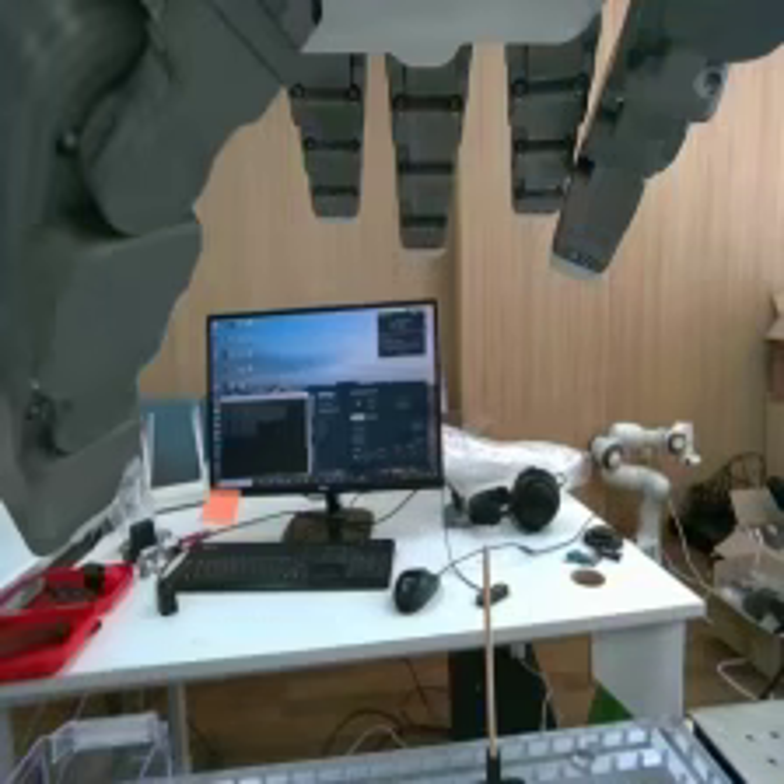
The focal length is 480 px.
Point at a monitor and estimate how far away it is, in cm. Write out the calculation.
Pixel: (327, 400)
Endpoints: (208, 397), (439, 397)
Span in pixels = 439 - 208 = 231 px
Actual span: about 54.0 cm
Distance from the camera = focal length * actual span / span in pixels = 480 * 54.0 / 231 = 112.2 cm
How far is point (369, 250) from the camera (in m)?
2.816
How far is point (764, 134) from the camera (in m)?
2.758
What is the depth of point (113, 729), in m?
0.427
